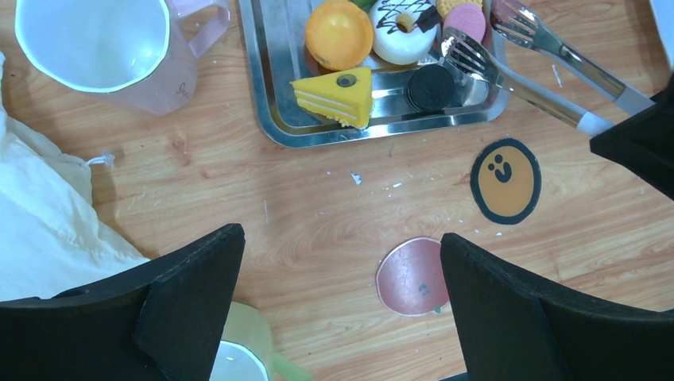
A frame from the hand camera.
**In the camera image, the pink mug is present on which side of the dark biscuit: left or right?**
left

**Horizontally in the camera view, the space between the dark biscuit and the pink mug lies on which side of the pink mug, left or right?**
right

